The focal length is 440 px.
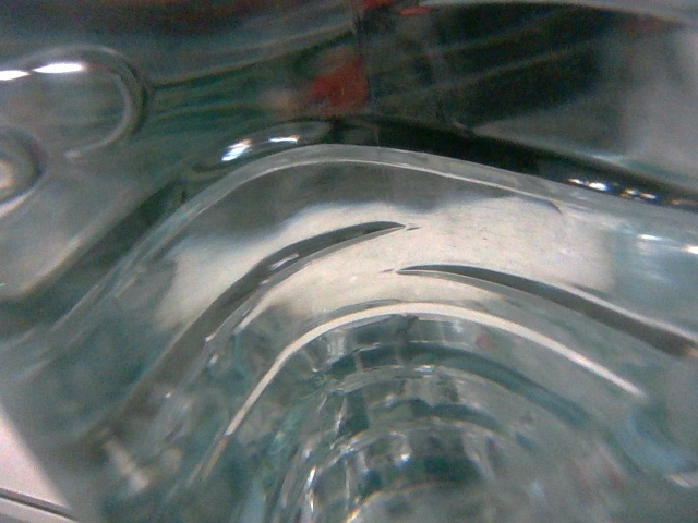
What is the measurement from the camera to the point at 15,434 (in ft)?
0.595
